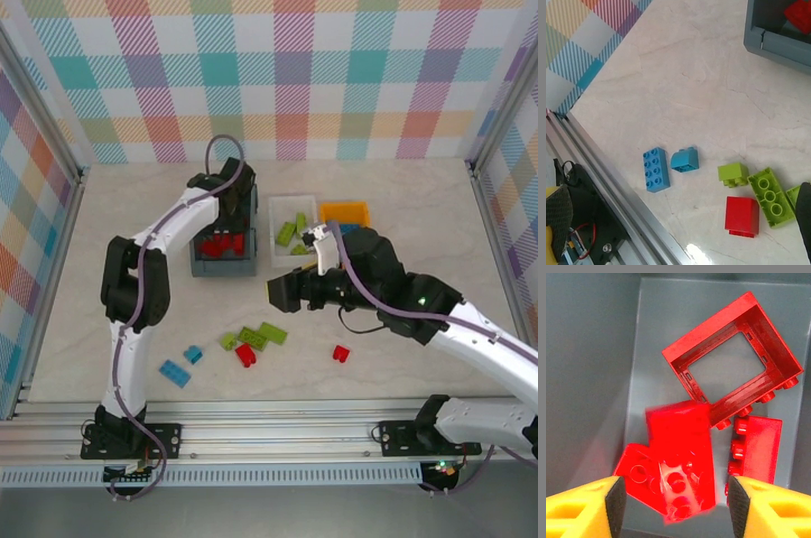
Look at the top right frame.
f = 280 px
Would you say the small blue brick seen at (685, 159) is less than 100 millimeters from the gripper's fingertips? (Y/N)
N
